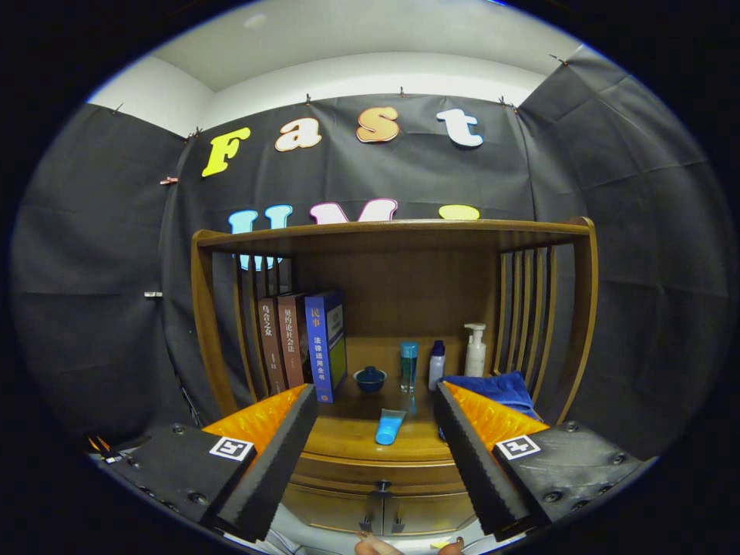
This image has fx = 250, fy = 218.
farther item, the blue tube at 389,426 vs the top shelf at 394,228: blue tube
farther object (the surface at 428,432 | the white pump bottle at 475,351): white pump bottle at 475,351
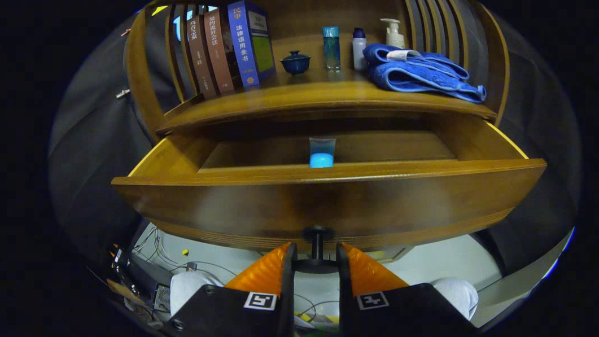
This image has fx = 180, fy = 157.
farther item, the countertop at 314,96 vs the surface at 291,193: countertop at 314,96
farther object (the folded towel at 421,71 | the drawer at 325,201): folded towel
